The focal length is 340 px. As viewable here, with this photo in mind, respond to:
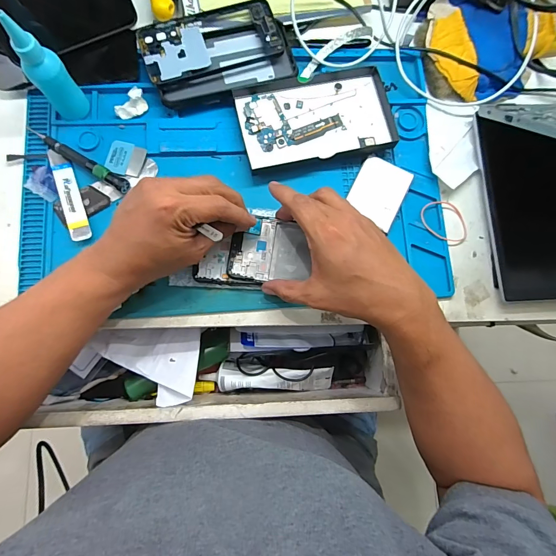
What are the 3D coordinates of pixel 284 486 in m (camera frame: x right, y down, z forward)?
(0.006, 0.179, 0.294)

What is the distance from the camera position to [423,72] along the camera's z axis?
438 mm

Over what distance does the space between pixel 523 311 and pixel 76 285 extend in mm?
478

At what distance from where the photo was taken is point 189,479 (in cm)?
30.9

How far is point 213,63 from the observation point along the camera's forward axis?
1.311ft

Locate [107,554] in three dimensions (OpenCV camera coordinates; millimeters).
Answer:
(-110, 179, 221)

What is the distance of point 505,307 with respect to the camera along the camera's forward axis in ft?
1.30

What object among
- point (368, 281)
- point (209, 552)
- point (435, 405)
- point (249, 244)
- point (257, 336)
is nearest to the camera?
point (209, 552)

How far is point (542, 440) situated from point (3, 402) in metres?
1.48

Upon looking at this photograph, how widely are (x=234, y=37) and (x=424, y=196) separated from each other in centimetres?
29.6

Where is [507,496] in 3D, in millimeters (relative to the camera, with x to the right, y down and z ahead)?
(198, 188, 294)

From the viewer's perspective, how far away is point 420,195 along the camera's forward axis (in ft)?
1.35

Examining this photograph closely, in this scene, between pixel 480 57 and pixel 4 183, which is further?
pixel 480 57

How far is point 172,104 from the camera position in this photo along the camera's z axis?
15.47 inches

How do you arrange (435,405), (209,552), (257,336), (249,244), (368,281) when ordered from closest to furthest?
(209,552) → (368,281) → (435,405) → (249,244) → (257,336)

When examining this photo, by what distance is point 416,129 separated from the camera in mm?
430

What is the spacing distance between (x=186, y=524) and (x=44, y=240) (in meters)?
0.32

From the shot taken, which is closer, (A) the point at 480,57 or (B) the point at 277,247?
(B) the point at 277,247

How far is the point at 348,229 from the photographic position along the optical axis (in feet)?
0.97

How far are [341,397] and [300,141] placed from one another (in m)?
0.31

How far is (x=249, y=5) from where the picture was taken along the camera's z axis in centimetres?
40.8

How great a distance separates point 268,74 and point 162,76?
4.82 inches

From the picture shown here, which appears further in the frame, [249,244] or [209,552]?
[249,244]
